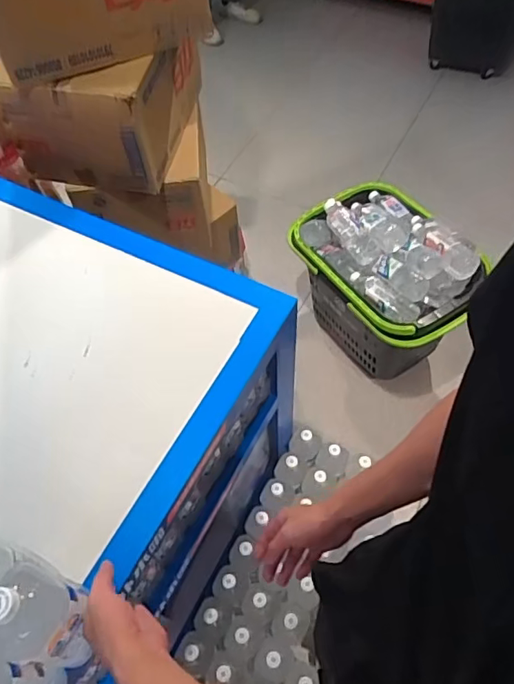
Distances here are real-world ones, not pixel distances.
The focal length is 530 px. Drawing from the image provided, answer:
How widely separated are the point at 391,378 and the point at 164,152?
0.91 meters

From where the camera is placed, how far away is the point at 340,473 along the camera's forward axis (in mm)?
1373

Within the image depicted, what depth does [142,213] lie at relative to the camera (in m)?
1.27

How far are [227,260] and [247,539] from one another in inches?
31.29

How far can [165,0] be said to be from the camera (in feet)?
3.19

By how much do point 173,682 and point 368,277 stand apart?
1066 mm

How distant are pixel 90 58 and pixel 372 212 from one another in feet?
2.58

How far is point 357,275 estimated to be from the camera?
1367mm

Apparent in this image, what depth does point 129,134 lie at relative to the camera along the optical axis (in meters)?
1.02

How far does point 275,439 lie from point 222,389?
0.56 m

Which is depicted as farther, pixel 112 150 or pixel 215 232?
pixel 215 232

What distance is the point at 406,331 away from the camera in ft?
4.15

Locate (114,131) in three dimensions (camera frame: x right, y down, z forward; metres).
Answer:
(-0.283, -0.418, 1.051)

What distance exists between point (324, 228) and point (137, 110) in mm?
566

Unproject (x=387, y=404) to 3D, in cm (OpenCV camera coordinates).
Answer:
(39.6, 18.9, 160.5)

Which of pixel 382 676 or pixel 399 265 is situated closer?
pixel 382 676

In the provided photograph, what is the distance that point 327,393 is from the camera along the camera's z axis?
1601 millimetres

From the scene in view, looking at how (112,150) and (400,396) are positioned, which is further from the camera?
(400,396)

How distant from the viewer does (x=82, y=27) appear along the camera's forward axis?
0.99 m

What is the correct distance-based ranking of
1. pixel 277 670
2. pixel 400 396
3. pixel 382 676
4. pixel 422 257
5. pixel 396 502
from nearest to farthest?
pixel 382 676
pixel 396 502
pixel 277 670
pixel 422 257
pixel 400 396

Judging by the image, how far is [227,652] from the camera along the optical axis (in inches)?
46.25

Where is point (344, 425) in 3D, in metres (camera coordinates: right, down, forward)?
(0.259, 0.246, 1.557)

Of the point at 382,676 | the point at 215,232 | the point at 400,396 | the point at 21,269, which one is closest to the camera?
the point at 382,676
